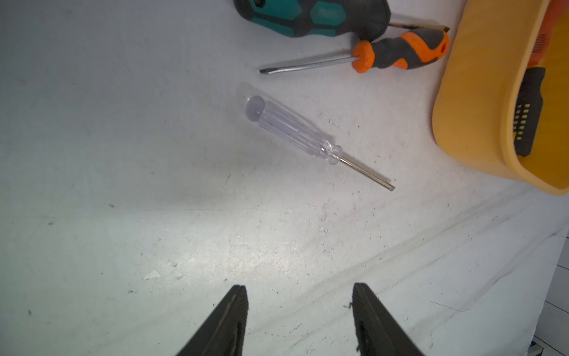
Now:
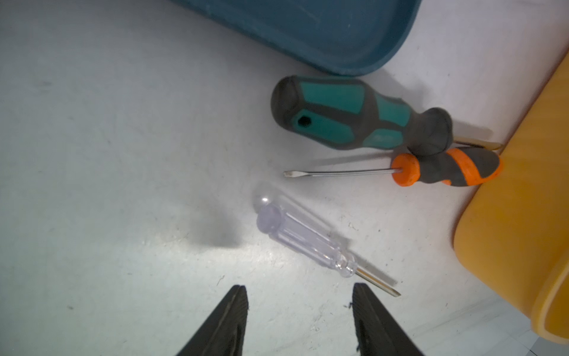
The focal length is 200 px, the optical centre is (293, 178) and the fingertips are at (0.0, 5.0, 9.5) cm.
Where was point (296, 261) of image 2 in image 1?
[290, 159]
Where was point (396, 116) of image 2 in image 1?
out of view
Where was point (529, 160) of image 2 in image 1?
[474, 31]
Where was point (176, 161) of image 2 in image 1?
[171, 68]
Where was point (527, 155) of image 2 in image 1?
[472, 29]
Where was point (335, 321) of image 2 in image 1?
[340, 221]
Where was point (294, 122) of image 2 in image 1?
[252, 3]
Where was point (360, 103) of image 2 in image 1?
out of view
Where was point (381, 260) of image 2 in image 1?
[369, 157]
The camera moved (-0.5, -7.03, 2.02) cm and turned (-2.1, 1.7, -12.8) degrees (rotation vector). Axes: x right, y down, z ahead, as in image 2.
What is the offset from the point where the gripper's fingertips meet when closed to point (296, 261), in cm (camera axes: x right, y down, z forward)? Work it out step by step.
Match in image 1: (290, 159)
Lens distortion: small
Corrected for the turn = (290, 159) rotated by (2.1, -1.7, 12.8) degrees = (289, 151)
Disparity in y = 151 - 261 = -110 px
Pixels from centre = 151 - 178 = -27 px
Depth = (focal length × move down - pixels from centre × move ahead) / disparity = (200 × (-7.03) - (-27) × 2.02) / (-110) = (-1406 - (-54.54)) / (-110) = -1351.46 / (-110) = 12.3 cm
Right of the camera ≈ 0.2 cm
Down from the camera ≈ 4.8 cm
From the fingertips = (right, down, depth) - fingertips = (0.2, 4.8, 12.3) - (0.0, 5.0, 9.5) = (0.2, -0.2, 2.8) cm
Between the fingers? no
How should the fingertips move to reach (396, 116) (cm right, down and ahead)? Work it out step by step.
Match in image 1: out of view, so can't triangulate
Estimated depth ≈ 9.0 cm
Right of the camera ≈ 4.6 cm
Down from the camera ≈ -2.6 cm
From the fingertips = (right, down, depth) - fingertips = (4.6, -2.6, 9.0) - (0.0, 5.0, 9.5) = (4.6, -7.6, -0.5) cm
Between the fingers? no
